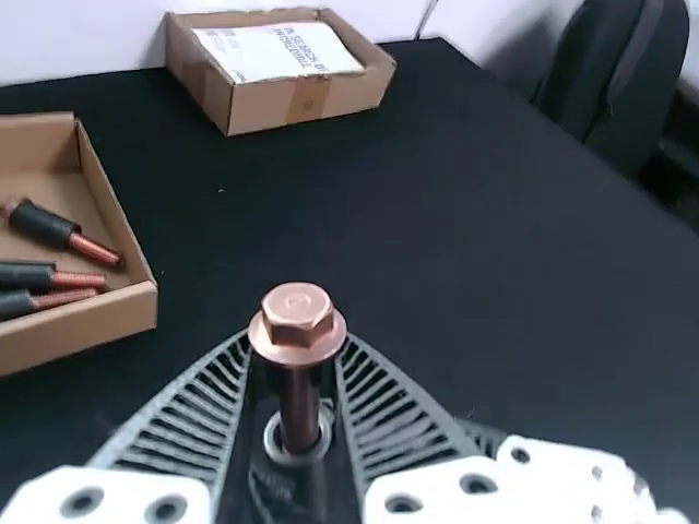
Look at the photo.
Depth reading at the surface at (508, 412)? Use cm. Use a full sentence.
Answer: From where the picture was taken, the surface at (508, 412) is about 31.7cm away.
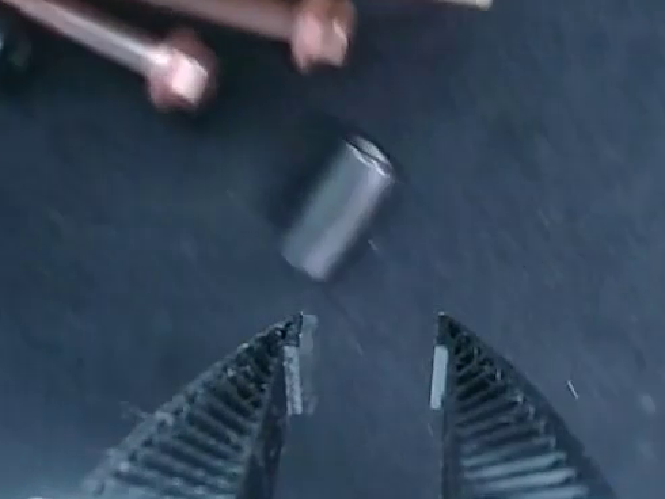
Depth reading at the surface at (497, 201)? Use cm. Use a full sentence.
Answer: From where the picture was taken, the surface at (497, 201) is about 16.8cm away.
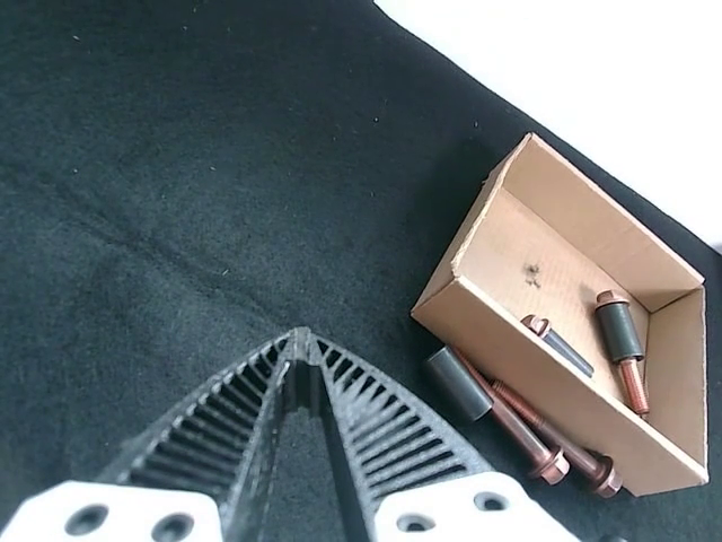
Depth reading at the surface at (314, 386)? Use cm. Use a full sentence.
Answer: From where the picture was taken, the surface at (314, 386) is about 11.6cm away.
